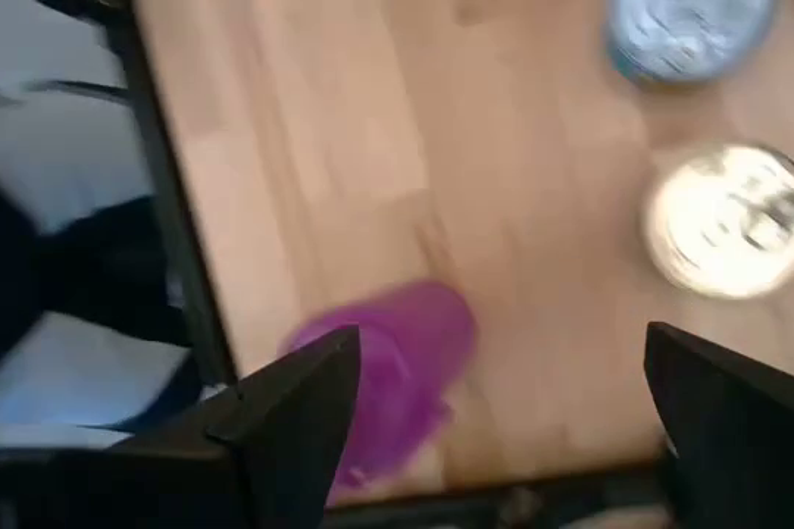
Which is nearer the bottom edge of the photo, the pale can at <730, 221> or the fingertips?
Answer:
The fingertips.
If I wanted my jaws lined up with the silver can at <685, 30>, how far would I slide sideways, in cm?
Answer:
11.1 cm right.
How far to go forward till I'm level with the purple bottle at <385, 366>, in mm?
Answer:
68 mm.
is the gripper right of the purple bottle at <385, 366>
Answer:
Yes.
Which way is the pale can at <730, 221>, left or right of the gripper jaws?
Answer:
Right.
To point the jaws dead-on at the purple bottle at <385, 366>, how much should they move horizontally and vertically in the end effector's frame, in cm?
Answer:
4.1 cm left and 5.1 cm down.
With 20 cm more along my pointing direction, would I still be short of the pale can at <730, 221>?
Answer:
No.
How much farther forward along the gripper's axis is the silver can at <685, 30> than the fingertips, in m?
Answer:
0.192 m.
